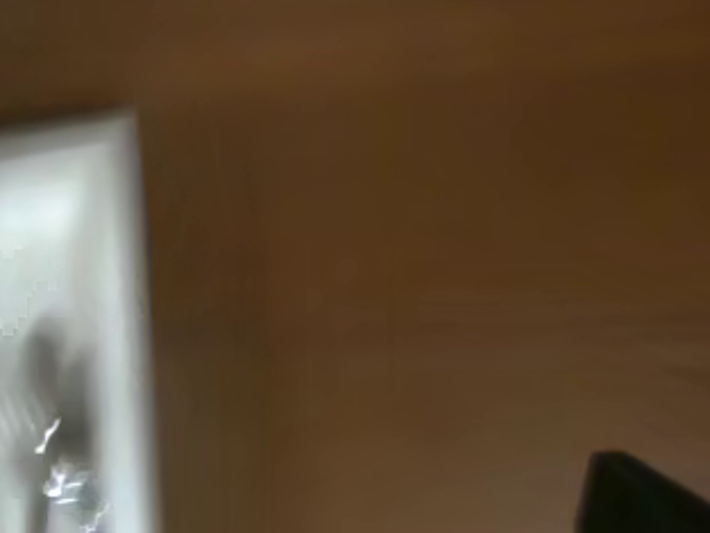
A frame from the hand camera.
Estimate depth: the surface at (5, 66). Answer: 0.370 m
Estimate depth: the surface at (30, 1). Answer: 0.376 m
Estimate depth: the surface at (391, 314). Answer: 0.340 m
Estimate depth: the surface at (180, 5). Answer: 0.371 m
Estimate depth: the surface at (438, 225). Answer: 0.345 m
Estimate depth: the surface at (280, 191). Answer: 0.351 m
